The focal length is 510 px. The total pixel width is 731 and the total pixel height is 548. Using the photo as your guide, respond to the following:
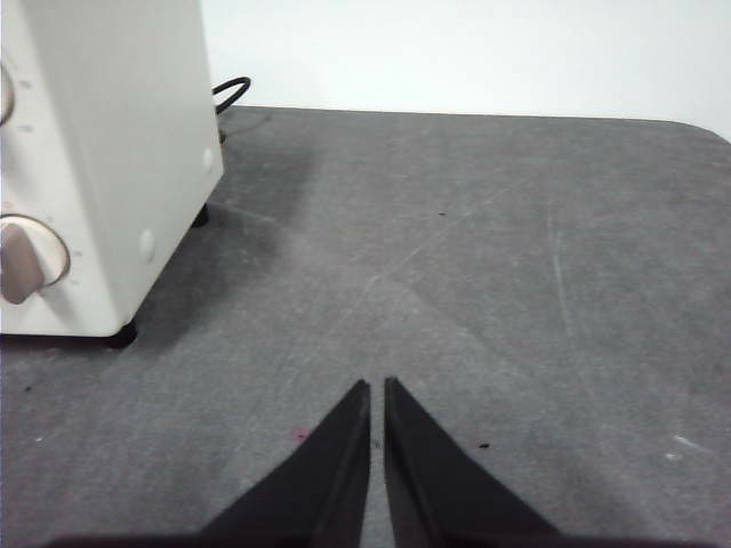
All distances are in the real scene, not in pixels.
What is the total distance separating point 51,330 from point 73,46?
0.14 meters

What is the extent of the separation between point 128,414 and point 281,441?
7.8cm

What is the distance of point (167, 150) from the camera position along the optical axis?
0.31m

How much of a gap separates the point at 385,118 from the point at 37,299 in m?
0.49

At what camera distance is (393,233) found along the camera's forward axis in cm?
41.4

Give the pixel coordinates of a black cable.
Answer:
(237, 96)

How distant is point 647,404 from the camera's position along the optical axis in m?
0.27

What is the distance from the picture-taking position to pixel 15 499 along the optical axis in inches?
8.49

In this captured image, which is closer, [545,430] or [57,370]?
[545,430]

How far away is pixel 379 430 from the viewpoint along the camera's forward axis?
25.2cm

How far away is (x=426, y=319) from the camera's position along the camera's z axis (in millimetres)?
326

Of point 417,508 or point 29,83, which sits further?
point 29,83

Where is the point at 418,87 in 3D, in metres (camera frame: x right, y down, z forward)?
(0.056, -0.236, 0.657)

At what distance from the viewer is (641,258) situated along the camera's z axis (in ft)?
1.30

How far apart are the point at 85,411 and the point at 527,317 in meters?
0.26

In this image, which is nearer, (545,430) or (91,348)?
(545,430)

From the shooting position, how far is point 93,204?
228 mm

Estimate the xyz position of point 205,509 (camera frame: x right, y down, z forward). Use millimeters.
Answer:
(-71, 100, 217)
